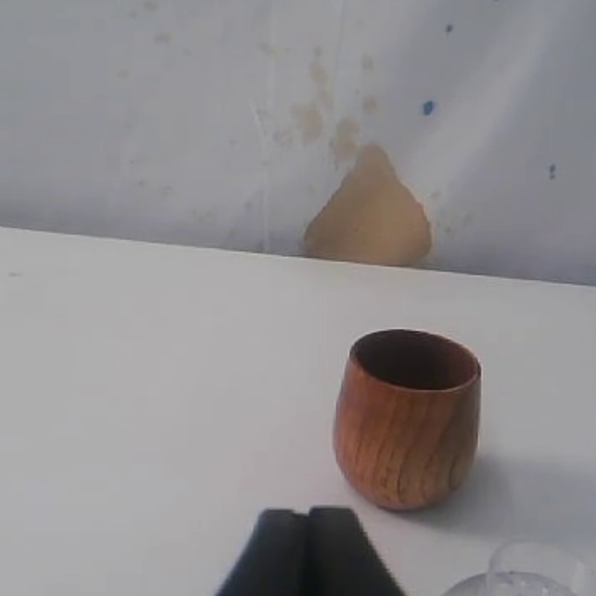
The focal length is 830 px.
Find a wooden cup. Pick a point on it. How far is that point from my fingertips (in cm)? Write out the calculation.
Where the fingertips would meet: at (305, 554), depth ≈ 12.0 cm
Wooden cup: at (406, 428), depth ≈ 39.3 cm
Ahead = object depth - fingertip depth = 39.3 - 12.0 = 27.3 cm
Right of the fingertips ≈ 5.2 cm
Down from the fingertips ≈ 1.3 cm
Distance = √(ahead² + right² + down²) = √(27.3² + 5.2² + 1.3²) = 27.8 cm
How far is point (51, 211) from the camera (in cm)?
78.2
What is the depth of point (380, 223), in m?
0.763
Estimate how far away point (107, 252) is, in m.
0.732
